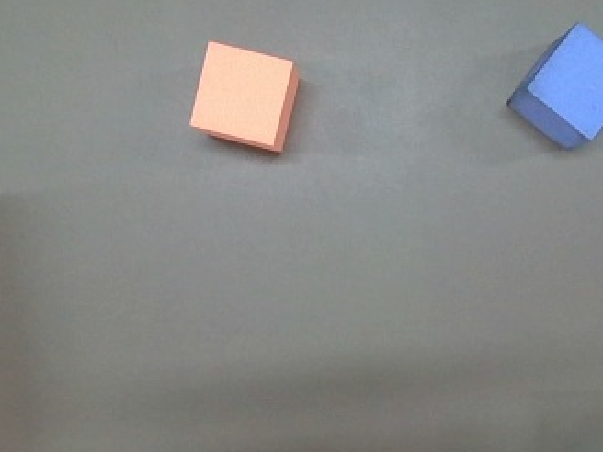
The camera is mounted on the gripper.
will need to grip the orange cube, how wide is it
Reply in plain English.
roughly 0.064 meters
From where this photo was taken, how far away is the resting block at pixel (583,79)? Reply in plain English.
That's 0.488 meters.
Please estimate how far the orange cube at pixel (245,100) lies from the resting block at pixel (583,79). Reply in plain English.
Around 0.233 meters, point to point.
